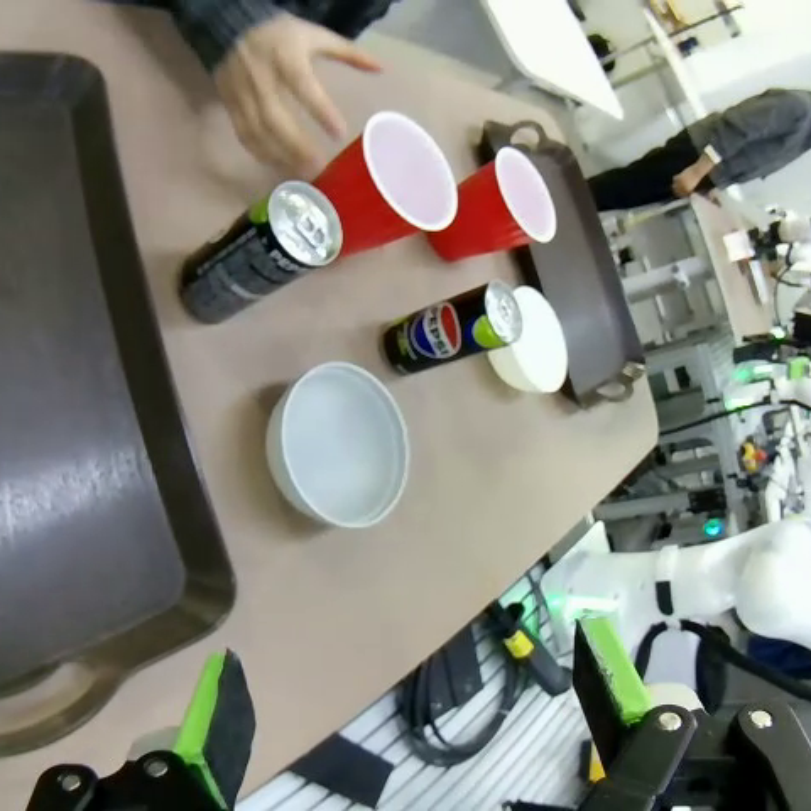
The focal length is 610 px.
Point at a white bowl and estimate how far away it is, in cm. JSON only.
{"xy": [337, 429], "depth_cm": 46.2}
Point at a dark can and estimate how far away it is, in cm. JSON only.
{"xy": [288, 235], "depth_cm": 32.9}
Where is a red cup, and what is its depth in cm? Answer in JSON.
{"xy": [506, 201], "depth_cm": 52.4}
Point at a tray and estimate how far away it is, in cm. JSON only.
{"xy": [32, 549], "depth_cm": 30.7}
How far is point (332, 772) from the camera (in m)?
0.557
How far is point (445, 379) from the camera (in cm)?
59.6
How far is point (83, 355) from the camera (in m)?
0.353
